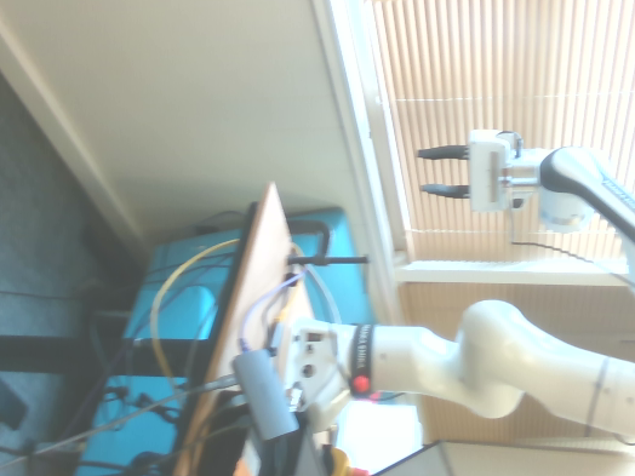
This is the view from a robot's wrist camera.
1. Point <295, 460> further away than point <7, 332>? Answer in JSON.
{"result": false}
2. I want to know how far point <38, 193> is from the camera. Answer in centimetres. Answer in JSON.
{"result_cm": 181}
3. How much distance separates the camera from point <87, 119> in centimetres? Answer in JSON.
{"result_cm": 180}
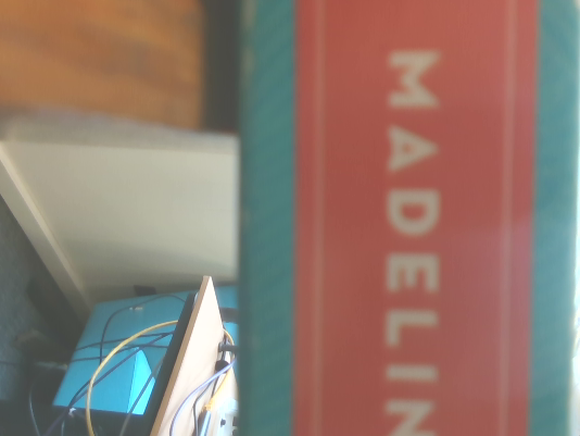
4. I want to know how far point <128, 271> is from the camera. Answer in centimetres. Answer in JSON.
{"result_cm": 197}
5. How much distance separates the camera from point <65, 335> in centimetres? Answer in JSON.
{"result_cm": 213}
